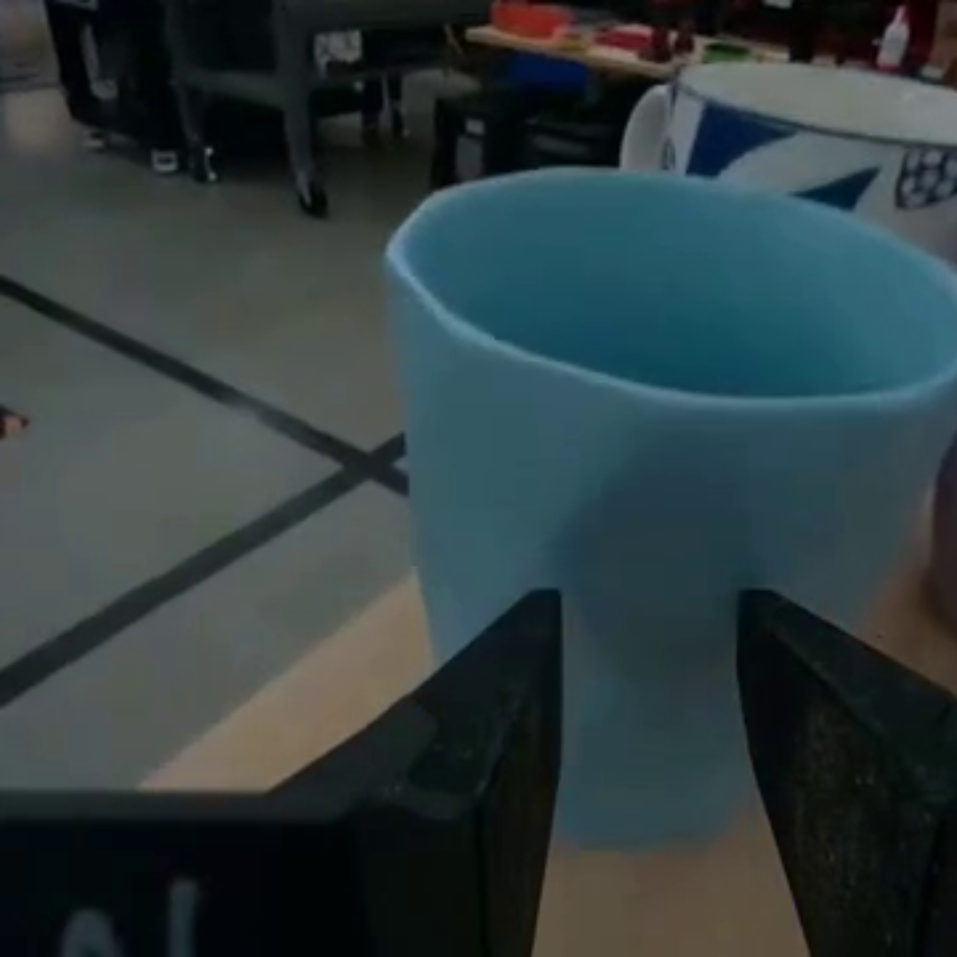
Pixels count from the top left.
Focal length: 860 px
To reach the patterned mug at pixel <806, 131>, the hand has to go right.
In this image, the blue mug at pixel <695, 357> sits on the gripper's right.
The along-axis distance from the fingertips to the patterned mug at pixel <806, 131> works out to 9.0 cm.
By my estimate, the blue mug at pixel <695, 357> is 16.4 cm from the camera.
For the jaws to point directly at the blue mug at pixel <695, 357>, the camera frame direction is up.
